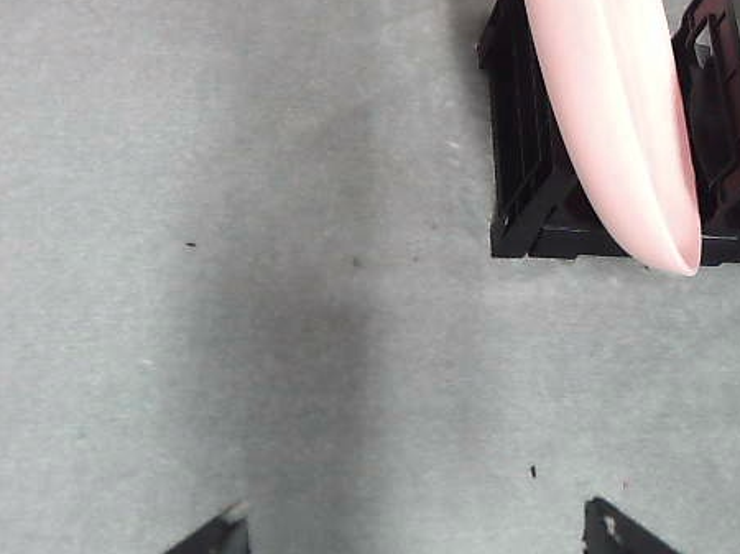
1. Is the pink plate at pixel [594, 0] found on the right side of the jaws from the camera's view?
Yes
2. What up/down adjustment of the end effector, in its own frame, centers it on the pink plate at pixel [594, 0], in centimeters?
Up by 8.9 cm
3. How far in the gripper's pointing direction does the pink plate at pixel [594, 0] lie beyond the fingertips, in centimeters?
14.2 cm
